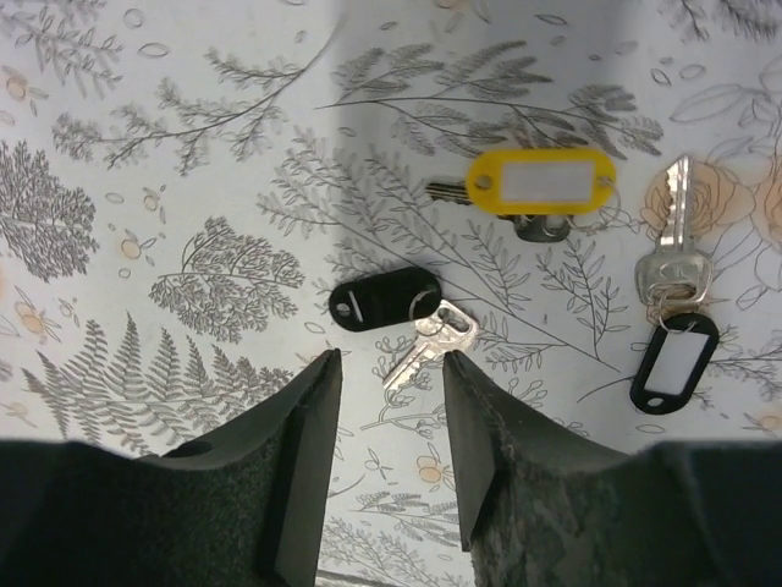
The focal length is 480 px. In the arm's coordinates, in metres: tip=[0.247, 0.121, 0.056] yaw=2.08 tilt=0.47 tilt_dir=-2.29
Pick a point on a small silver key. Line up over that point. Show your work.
Small silver key: pixel (449, 329)
Going straight down, the gripper lands at: (413, 298)
Error right in the picture ≈ 0.015 m
Error up in the picture ≈ -0.015 m
Picture right, in the arm's axes = (cos(yaw), sin(yaw)) = (cos(2.08), sin(2.08)) = (-0.487, 0.873)
Picture up, in the arm's axes = (-sin(yaw), cos(yaw)) = (-0.873, -0.487)
Move = error right × picture right + error up × picture up = 0.015 × (-0.487, 0.873) + (-0.015) × (-0.873, -0.487) = (0.006, 0.020) m
New position = tip + move = (0.247, 0.121) + (0.006, 0.020) = (0.253, 0.141) m
Length of the move = √(0.006² + 0.020²) = 0.021 m
Lined up to begin with (within 0.02 m)? 0.021 ≥ 0.02, so no
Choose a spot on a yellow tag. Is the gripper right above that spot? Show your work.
Yellow tag: pixel (519, 182)
Going straight down, the gripper lands at: (413, 298)
Error right in the picture ≈ 0.037 m
Error up in the picture ≈ 0.047 m
Picture right, in the arm's axes = (cos(yaw), sin(yaw)) = (cos(2.08), sin(2.08)) = (-0.487, 0.873)
Picture up, in the arm's axes = (-sin(yaw), cos(yaw)) = (-0.873, -0.487)
Move = error right × picture right + error up × picture up = 0.037 × (-0.487, 0.873) + 0.047 × (-0.873, -0.487) = (-0.059, 0.009) m
New position = tip + move = (0.247, 0.121) + (-0.059, 0.009) = (0.188, 0.130) m
Length of the move = √((-0.059)² + 0.009²) = 0.060 m
Lined up (within 0.02 m)? 0.060 ≥ 0.02, so no
